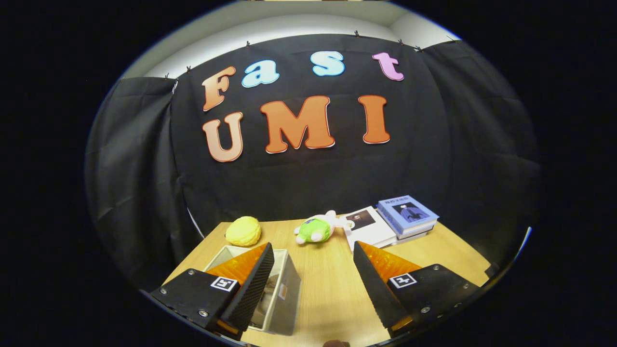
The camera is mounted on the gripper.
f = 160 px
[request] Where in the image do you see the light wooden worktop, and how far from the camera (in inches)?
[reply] (x=328, y=284), 14 inches
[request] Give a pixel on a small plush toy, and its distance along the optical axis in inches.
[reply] (x=318, y=227), 21 inches
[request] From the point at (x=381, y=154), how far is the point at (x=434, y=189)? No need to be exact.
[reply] The distance is about 19 inches.
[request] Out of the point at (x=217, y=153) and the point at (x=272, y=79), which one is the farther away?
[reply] It would be the point at (x=217, y=153).
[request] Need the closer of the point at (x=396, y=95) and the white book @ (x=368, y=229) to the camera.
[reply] Should be the white book @ (x=368, y=229).
